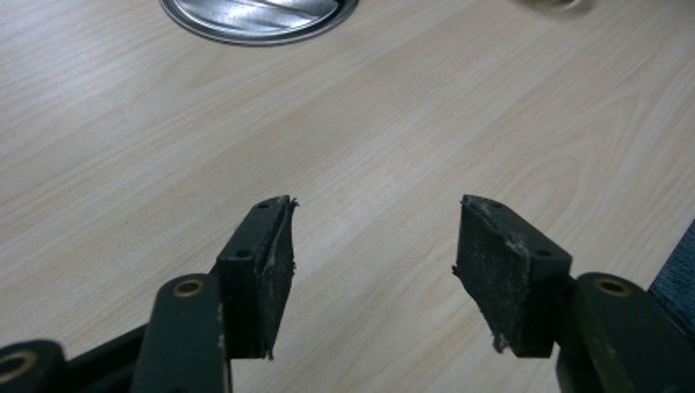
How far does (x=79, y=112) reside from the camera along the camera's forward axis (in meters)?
0.195

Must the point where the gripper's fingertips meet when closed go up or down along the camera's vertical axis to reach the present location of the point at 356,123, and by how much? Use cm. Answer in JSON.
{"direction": "up", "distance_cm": 4.9}

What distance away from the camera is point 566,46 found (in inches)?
10.46

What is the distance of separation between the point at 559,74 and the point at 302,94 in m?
0.181

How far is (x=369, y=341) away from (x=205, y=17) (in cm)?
23.0

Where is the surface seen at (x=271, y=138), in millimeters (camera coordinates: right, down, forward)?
(-41, -32, 196)

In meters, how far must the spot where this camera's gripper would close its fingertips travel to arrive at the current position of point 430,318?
0.067

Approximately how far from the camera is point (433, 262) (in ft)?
0.546

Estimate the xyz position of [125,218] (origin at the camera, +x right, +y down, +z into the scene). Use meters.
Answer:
(-0.103, 0.011, 0.165)

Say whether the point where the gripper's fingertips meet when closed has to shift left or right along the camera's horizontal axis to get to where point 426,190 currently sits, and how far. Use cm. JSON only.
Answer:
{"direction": "right", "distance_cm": 3.2}

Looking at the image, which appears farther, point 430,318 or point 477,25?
point 477,25

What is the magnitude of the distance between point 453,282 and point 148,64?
0.217 m

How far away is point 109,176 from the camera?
0.175 meters

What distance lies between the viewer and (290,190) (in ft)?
0.589

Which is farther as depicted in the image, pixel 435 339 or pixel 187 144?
pixel 187 144

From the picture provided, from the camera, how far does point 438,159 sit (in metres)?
0.198

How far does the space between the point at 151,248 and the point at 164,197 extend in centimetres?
2.7

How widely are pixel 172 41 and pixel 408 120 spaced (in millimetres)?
162

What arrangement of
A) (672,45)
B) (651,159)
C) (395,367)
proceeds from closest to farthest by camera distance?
(395,367), (651,159), (672,45)

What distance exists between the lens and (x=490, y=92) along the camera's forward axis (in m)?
0.231

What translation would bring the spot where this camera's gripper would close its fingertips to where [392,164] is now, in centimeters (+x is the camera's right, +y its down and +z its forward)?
(1.5, -2.4, 8.1)

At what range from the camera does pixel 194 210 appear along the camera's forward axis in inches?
6.68

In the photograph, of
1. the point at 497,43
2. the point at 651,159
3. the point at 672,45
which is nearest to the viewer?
the point at 651,159

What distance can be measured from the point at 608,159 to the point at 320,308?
0.628ft

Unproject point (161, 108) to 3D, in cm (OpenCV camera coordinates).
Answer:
(-10.5, -4.9, 20.0)

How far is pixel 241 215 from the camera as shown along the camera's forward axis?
0.170m

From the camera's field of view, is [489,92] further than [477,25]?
No
